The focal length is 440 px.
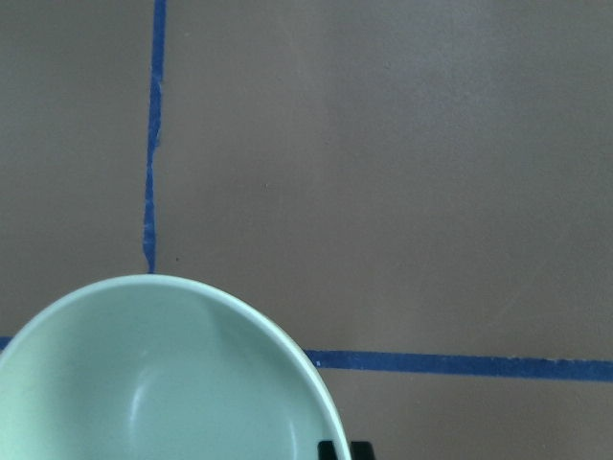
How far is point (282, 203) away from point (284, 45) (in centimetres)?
10.0

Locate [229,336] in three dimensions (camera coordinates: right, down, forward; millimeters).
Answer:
(-34, 46, 190)

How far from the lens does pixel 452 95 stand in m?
0.244

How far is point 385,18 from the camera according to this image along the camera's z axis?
25.9cm

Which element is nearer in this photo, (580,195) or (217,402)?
(217,402)

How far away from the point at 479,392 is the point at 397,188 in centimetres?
11.5

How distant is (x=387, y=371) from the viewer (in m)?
0.239

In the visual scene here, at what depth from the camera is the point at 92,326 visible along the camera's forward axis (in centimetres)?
17.9

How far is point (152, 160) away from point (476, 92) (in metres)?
0.204

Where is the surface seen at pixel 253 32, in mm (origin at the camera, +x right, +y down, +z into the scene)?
(-35, -126, 283)

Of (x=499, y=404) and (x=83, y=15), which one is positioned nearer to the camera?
(x=499, y=404)

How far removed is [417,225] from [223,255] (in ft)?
0.385

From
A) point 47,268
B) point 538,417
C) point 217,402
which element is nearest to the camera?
point 217,402

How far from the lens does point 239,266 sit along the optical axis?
0.270 metres

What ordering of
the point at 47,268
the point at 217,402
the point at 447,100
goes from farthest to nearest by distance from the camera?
the point at 47,268
the point at 447,100
the point at 217,402

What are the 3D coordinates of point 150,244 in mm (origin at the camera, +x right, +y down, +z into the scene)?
(-102, 11, 289)

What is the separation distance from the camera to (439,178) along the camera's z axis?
0.793 feet

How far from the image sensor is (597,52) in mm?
226

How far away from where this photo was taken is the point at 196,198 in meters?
0.283

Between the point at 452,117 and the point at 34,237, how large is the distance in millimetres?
294

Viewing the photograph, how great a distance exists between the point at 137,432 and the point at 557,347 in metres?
0.200

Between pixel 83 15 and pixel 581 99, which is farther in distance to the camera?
pixel 83 15

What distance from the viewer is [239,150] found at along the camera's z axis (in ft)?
0.910
